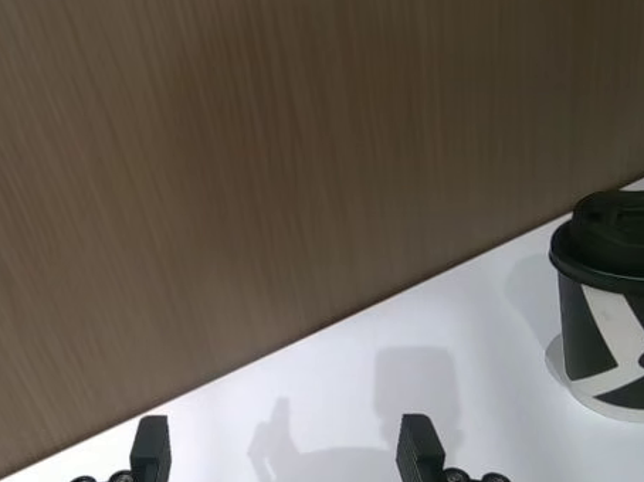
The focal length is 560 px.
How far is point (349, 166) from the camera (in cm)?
40.8
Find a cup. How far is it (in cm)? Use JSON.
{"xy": [636, 253], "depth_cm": 25.3}
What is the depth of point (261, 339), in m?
0.435
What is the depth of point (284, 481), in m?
0.315
